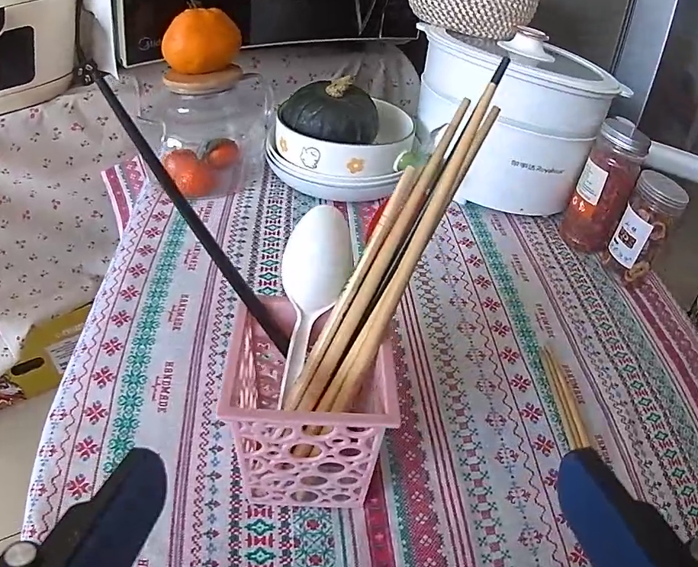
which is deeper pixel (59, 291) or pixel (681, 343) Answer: Ranking pixel (59, 291) and pixel (681, 343) by depth, the farther comes out as pixel (59, 291).
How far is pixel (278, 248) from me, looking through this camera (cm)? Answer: Pixel (278, 248) is at a depth of 41.8 centimeters.
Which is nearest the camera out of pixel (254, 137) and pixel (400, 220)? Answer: Comparing how far pixel (254, 137) and pixel (400, 220) are from the camera, the nearer is pixel (400, 220).
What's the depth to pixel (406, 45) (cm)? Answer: Pixel (406, 45) is at a depth of 71.0 centimeters.
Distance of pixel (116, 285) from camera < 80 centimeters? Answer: yes
